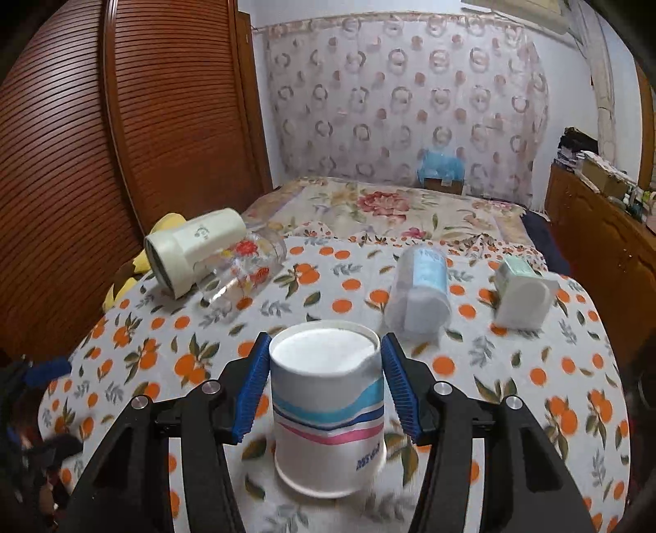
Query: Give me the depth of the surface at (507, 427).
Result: ~5.1 cm.
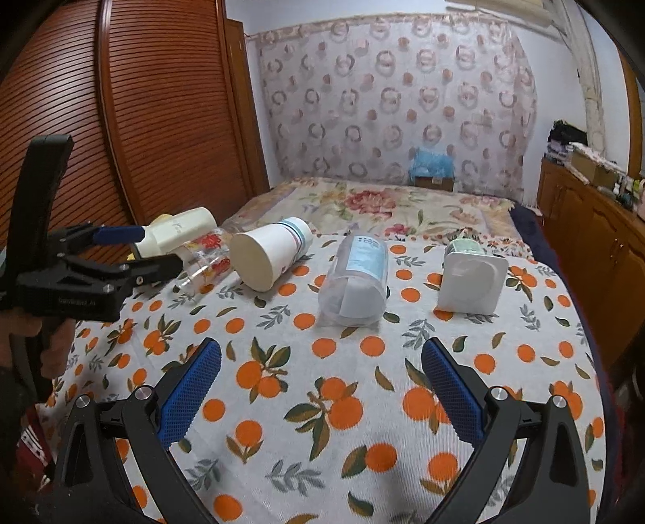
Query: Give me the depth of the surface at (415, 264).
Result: ~28.6 cm.
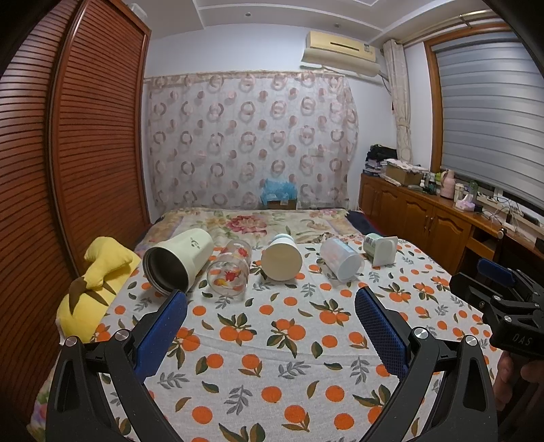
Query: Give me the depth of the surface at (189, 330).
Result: ~24.7 cm.
